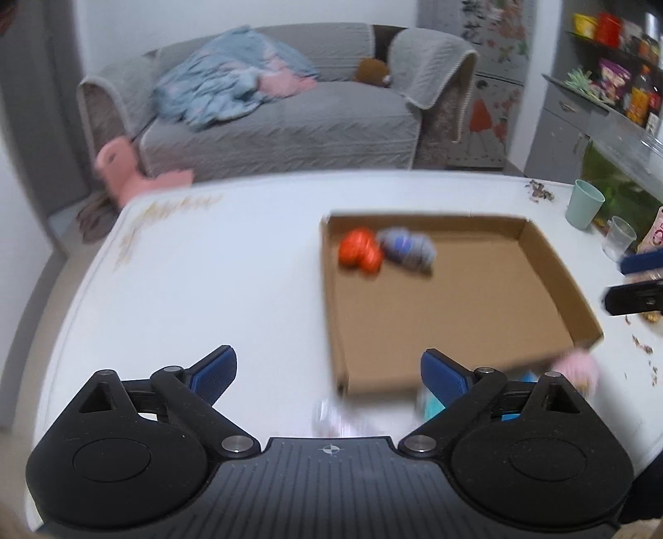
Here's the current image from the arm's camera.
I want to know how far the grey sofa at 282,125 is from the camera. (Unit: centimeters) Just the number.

105.5

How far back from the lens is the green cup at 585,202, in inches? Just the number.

16.8

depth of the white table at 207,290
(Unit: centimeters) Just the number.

36.7

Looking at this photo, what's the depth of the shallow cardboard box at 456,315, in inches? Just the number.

13.3

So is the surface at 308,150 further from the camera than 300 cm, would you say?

no

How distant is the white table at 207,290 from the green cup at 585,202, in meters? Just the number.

0.667

